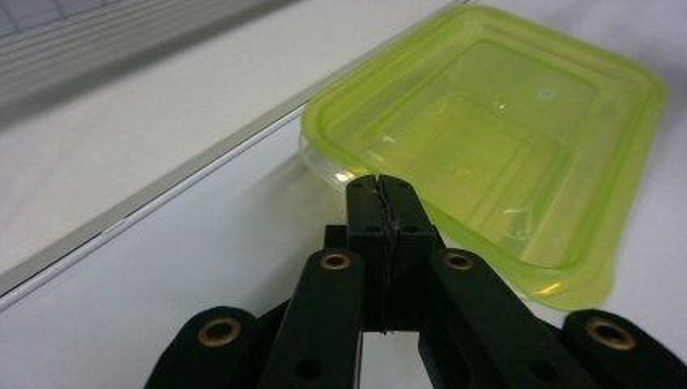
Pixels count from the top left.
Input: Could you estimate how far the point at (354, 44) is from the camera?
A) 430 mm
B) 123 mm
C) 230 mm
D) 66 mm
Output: C
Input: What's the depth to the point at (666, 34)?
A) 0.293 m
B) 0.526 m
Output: A
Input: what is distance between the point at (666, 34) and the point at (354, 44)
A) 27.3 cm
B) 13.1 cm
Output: A
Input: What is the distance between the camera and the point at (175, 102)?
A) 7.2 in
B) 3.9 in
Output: A
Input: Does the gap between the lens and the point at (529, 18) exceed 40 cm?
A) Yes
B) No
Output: B
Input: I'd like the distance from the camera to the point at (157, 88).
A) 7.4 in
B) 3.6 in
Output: A
